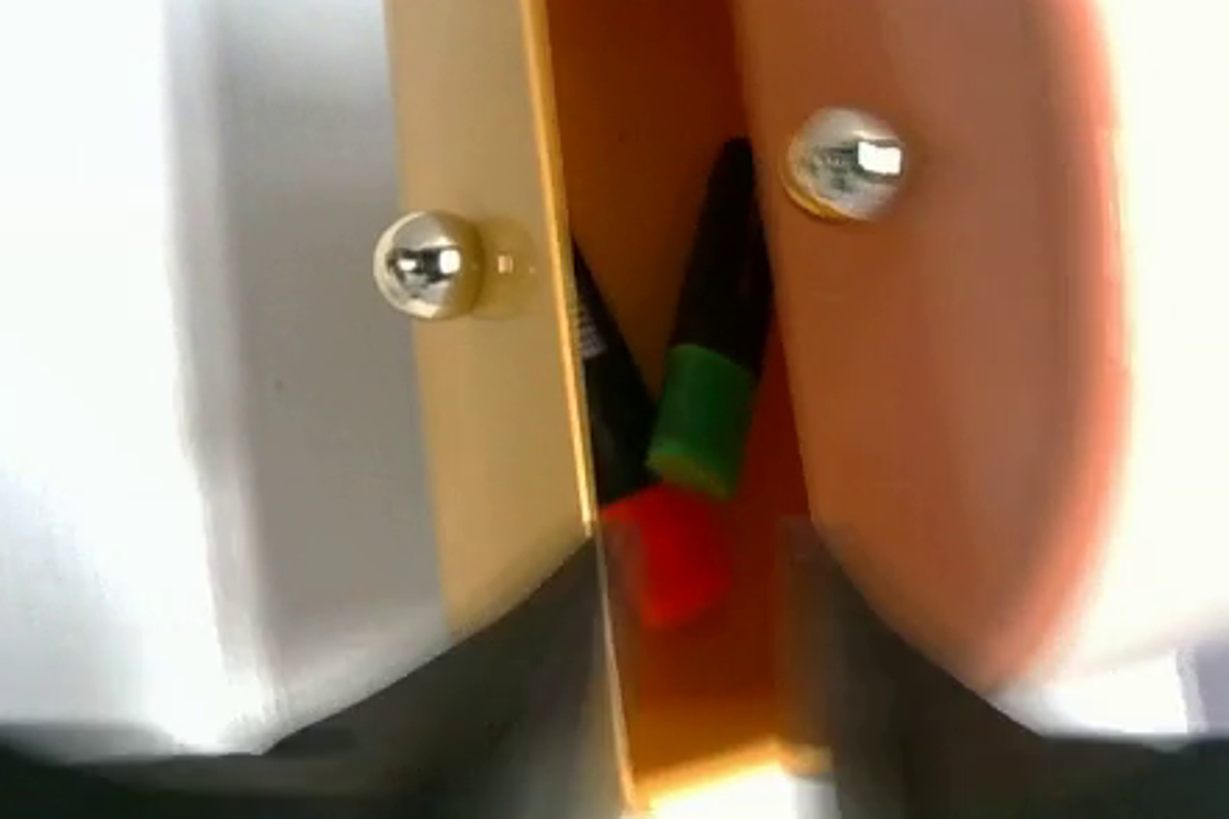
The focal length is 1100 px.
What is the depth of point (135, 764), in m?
0.035
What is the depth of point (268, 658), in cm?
32.1
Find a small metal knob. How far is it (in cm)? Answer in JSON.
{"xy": [848, 157], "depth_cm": 18.8}
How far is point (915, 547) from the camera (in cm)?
19.6
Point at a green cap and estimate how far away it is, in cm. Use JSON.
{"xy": [706, 396], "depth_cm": 27.7}
